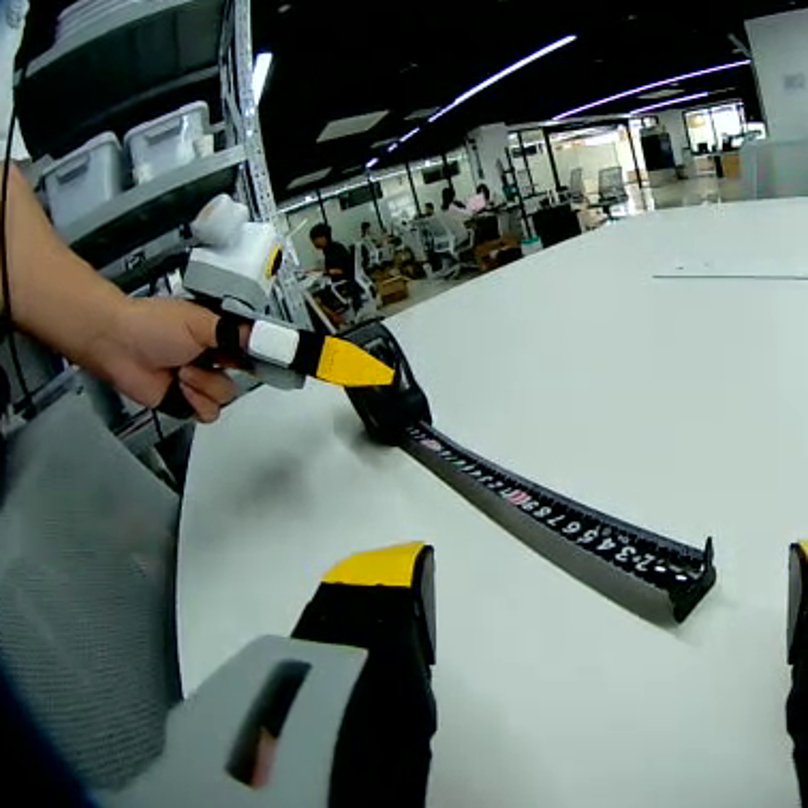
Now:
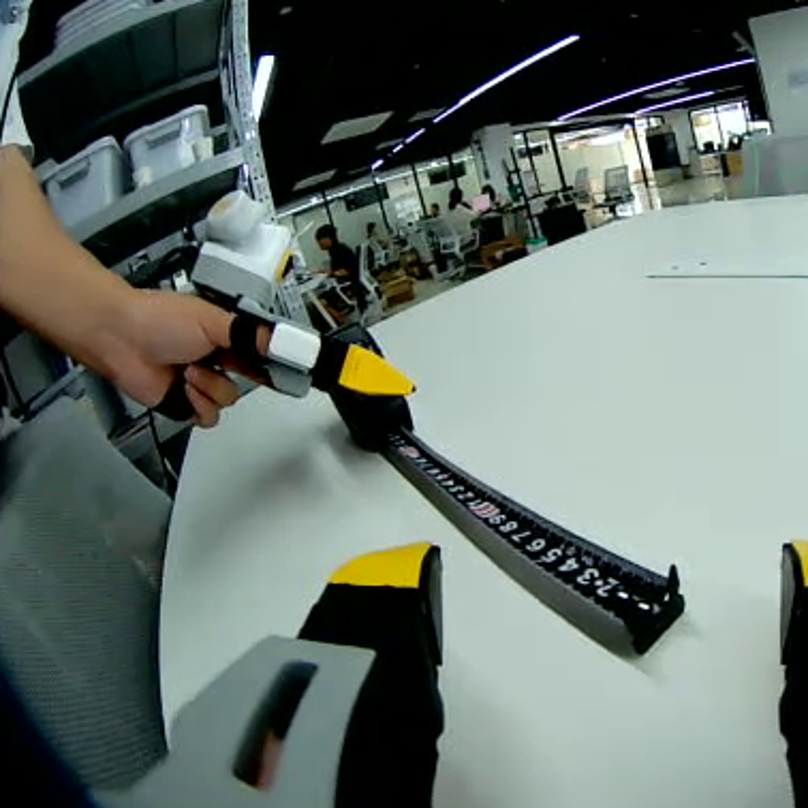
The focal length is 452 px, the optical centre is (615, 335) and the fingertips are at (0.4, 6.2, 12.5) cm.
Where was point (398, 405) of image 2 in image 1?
[416, 400]
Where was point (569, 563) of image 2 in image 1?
[606, 542]
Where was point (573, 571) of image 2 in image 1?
[611, 550]
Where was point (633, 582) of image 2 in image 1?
[669, 556]
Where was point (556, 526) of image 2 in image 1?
[591, 510]
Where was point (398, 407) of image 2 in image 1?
[416, 402]
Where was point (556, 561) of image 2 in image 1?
[593, 541]
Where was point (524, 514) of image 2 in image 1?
[557, 499]
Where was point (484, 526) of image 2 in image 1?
[518, 512]
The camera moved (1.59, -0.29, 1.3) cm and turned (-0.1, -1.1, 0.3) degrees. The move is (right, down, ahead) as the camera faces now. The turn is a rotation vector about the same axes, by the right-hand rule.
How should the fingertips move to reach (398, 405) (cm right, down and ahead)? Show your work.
Same point in image 1: (416, 400)
Lens distortion: too large to triangulate
Depth: about 28.6 cm
Right of the camera: about -15.0 cm
Down from the camera: about 4.8 cm
Offset = (right, down, depth) - fingertips = (-15.0, 4.8, 28.6) - (0.4, 6.2, 12.5) = (-15.4, -1.4, 16.1) cm
Between the fingers? no
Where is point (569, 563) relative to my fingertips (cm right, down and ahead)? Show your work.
Same point in image 1: (606, 542)
Lens distortion: noticeable, but triangulation still works here
Corrected for the turn = (606, 542) rotated by (0.1, 1.1, -0.3) degrees = (616, 541)
Shift in x = 616 - 569 = 47 px
Pixels from centre = 616 - 615 = 1 px
Depth = (focal length * move right - pixels from centre * move ahead) / shift = (452 * 1.59 - 1 * 1.3) / 47 = (718.68 - 1.3) / 47 = 717.38 / 47 = 15.3 cm
Right of the camera: about -1.7 cm
Down from the camera: about 8.5 cm
Offset = (right, down, depth) - fingertips = (-1.7, 8.5, 15.3) - (0.4, 6.2, 12.5) = (-2.1, 2.3, 2.8) cm
Between the fingers? no
